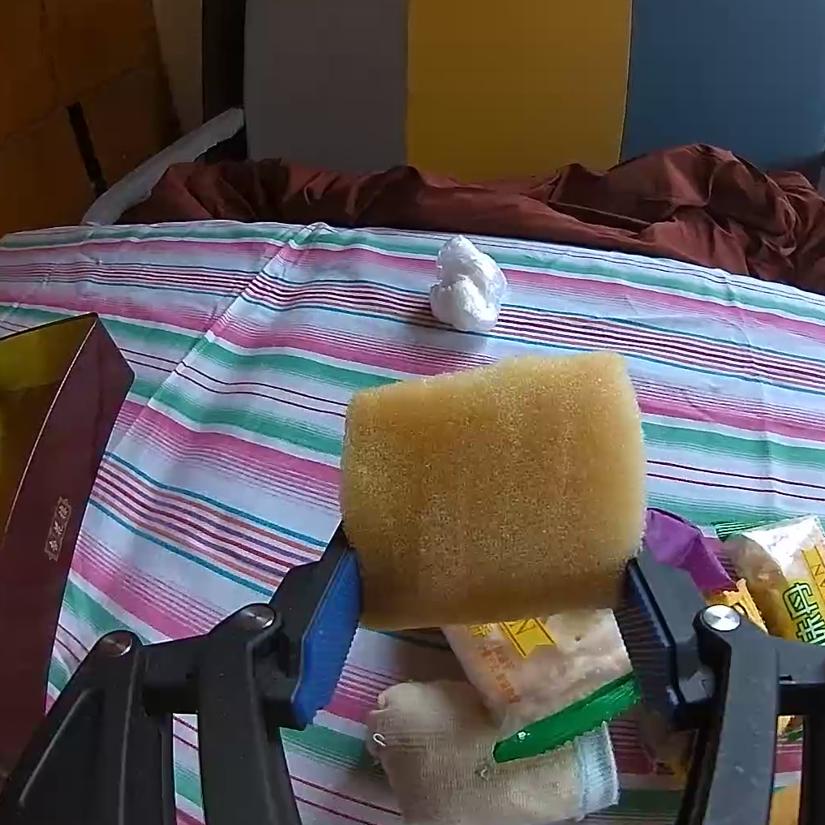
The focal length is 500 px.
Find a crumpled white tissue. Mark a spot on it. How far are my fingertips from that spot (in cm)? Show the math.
Where the fingertips would meet: at (490, 524), depth ≈ 12.9 cm
Crumpled white tissue: at (466, 282), depth ≈ 28.3 cm
Forward = object depth − fingertip depth = 28.3 − 12.9 = 15.4 cm
Right of the fingertips ≈ -1.2 cm
Down from the fingertips ≈ -9.7 cm
Straight-line distance = √(forward² + right² + down²) = √(15.4² + (-1.2)² + (-9.7)²) = 18.2 cm
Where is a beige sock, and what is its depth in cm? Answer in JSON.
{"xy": [498, 770], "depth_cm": 11.3}
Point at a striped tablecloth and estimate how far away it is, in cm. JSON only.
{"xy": [822, 389], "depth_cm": 26.8}
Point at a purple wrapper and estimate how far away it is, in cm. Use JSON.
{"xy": [682, 544], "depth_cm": 15.8}
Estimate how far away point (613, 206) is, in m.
0.461
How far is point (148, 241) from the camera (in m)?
0.412
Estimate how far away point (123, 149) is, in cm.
94.4
